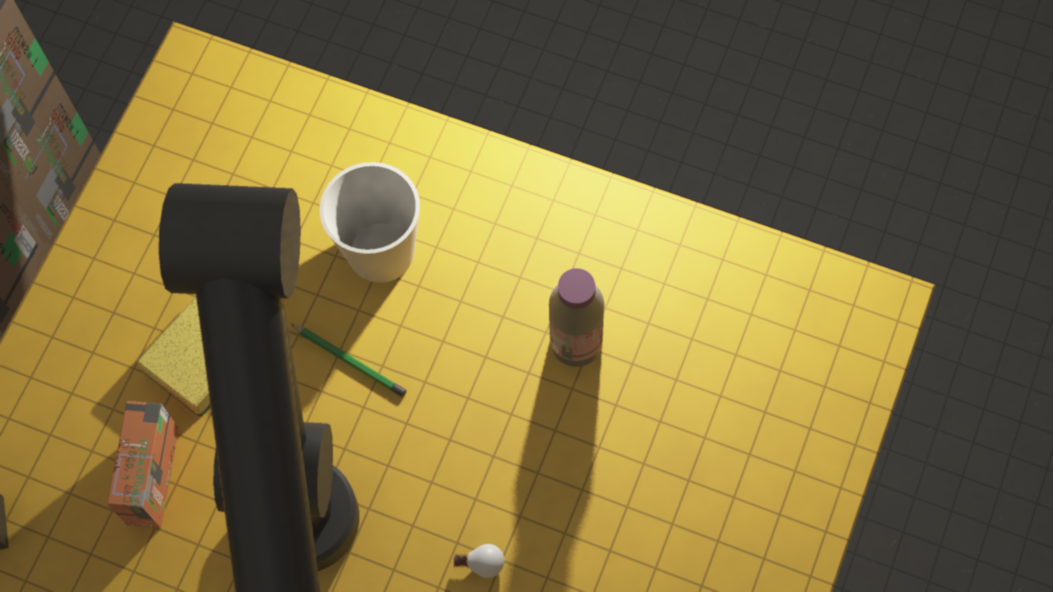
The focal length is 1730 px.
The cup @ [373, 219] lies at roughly 5 feet from the camera.
